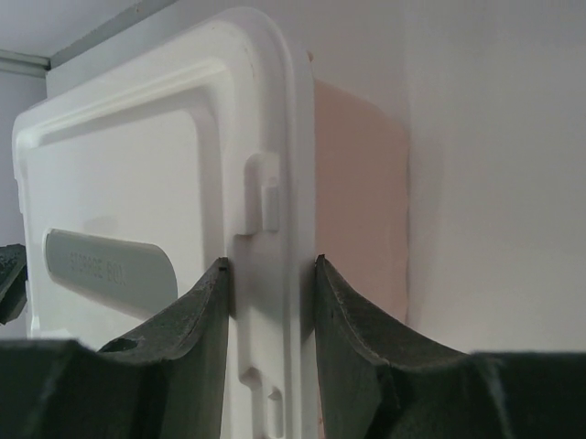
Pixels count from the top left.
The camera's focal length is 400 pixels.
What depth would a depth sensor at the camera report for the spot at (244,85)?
13.2 centimeters
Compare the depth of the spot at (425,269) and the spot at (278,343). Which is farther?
the spot at (425,269)
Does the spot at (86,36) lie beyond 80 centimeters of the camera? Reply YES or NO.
NO
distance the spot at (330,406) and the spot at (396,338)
3.7 centimeters
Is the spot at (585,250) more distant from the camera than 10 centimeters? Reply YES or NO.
YES
